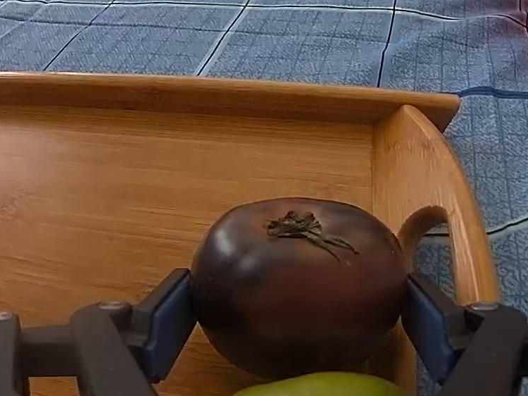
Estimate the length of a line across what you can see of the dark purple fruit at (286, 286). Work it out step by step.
True size ~ 5.3 cm
Opposite edges: (193, 300), (406, 269)
Apparent size = sqrt((406 - 193)**2 + (300 - 269)**2) = 215 px
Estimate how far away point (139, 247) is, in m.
0.202
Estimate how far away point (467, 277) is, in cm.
15.7
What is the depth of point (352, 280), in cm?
11.7
